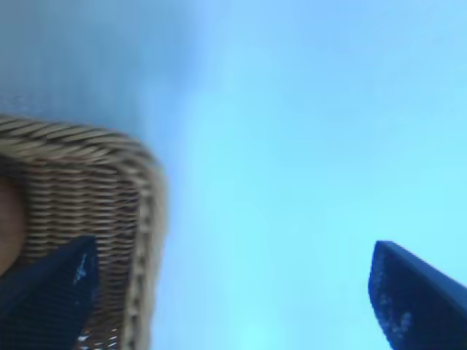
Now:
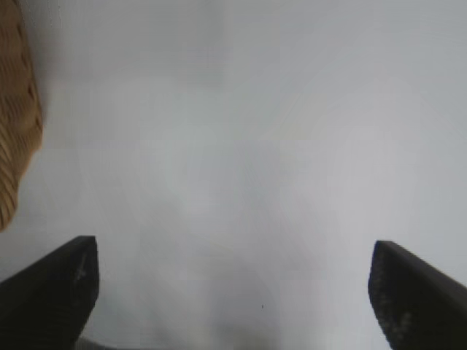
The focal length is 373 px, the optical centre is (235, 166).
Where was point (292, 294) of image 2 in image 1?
out of view
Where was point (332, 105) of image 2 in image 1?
hidden
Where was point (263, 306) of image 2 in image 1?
out of view
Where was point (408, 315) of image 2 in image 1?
on the gripper
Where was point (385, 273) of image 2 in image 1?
on the gripper
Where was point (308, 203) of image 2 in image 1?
out of view
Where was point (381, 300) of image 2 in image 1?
on the gripper
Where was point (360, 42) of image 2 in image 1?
hidden
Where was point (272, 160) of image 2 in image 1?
out of view
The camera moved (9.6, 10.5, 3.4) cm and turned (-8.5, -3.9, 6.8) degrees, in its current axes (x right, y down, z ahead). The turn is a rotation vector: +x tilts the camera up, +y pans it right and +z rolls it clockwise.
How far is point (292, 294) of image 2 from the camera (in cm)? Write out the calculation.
In image 1: out of view, so can't triangulate
Estimated depth: about 31.8 cm
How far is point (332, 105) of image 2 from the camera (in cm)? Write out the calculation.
In image 1: hidden, so can't triangulate
Estimated depth: about 27.1 cm
